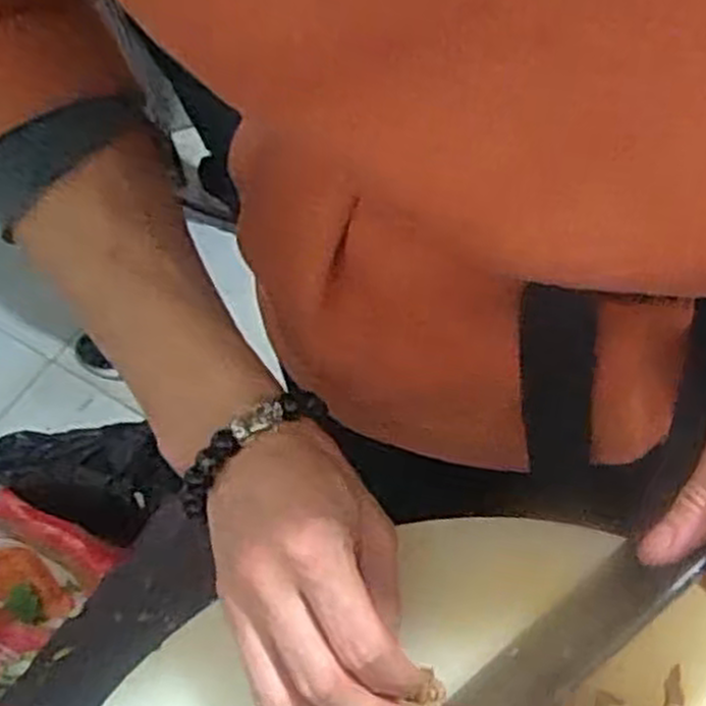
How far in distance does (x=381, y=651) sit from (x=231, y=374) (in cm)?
13.7

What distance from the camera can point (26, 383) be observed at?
5.352ft

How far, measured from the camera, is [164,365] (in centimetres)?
36.2

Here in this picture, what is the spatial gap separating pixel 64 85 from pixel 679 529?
292mm

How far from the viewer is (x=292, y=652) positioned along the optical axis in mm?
297

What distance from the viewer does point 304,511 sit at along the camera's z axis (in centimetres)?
30.9

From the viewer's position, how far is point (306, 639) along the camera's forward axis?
29.8 cm

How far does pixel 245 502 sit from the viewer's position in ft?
1.080

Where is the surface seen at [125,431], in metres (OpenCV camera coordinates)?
(-0.226, 0.090, 0.854)

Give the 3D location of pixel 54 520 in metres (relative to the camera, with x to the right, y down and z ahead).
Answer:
(-0.272, 0.162, 0.763)

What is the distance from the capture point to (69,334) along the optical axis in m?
1.655

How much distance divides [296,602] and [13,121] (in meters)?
0.219

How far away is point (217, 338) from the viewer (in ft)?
1.196

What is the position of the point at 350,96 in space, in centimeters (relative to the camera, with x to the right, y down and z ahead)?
(0.2, -6.8, 25.8)

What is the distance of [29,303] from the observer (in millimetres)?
1720
